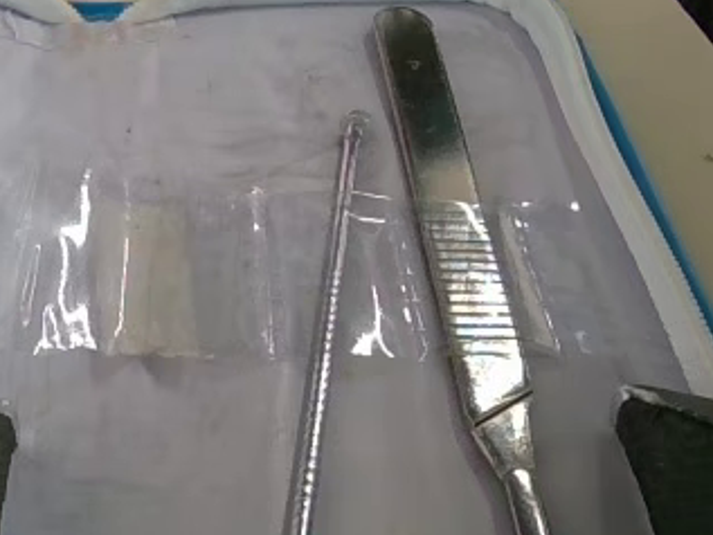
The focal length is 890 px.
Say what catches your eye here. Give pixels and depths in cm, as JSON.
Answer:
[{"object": "thin probe", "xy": [311, 477], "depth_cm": 9.7}, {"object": "flat silver handle", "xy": [480, 318], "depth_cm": 11.8}]

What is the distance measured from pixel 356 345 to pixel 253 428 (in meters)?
0.018

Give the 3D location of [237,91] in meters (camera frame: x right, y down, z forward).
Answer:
(-0.020, -0.029, 0.148)

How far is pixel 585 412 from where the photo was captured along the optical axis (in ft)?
0.356

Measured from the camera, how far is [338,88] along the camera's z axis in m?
0.151

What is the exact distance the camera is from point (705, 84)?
0.174 meters

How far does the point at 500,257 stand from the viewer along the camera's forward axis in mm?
127

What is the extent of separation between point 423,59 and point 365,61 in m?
0.010

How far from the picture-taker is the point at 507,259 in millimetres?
127

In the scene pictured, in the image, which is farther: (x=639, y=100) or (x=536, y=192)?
(x=639, y=100)

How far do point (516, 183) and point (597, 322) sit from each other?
28mm

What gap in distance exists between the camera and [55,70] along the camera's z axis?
147mm

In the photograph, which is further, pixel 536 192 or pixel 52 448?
pixel 536 192

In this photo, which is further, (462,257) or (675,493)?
(462,257)

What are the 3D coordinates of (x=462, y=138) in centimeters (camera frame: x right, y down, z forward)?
(1.6, -2.0, 14.5)

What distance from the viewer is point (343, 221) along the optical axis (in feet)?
0.420

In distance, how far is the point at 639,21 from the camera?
188 millimetres

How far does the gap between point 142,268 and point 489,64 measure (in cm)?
7.7
